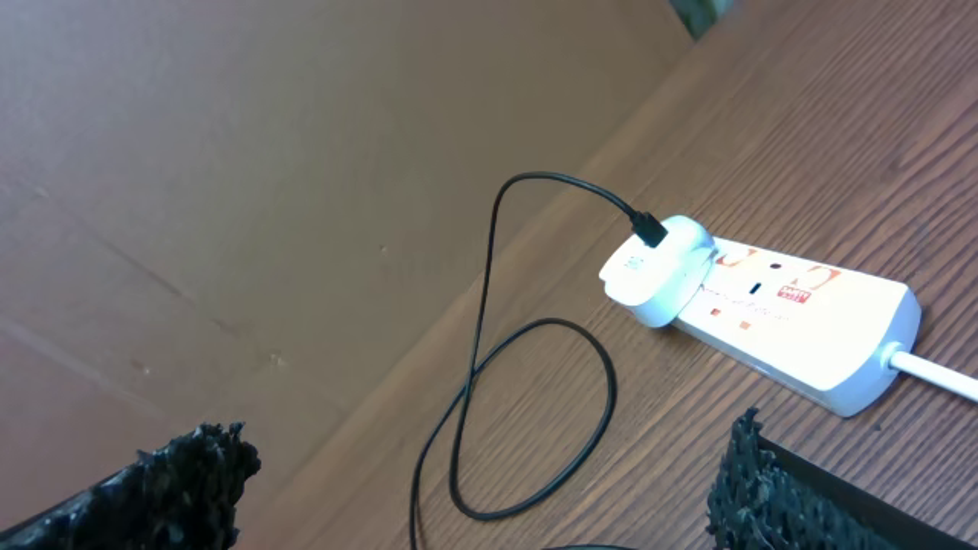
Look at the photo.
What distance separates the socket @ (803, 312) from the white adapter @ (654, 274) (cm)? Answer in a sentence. From the socket @ (803, 312) to the white adapter @ (654, 274) it is 8.0 centimetres.
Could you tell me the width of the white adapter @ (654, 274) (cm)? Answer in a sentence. The white adapter @ (654, 274) measures 6.6 centimetres across.
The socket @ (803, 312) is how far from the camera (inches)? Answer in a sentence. Along the camera's viewing axis, the socket @ (803, 312) is 9.5 inches out.
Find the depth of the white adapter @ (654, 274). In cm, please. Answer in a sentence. The white adapter @ (654, 274) lies at roughly 29.9 centimetres from the camera.
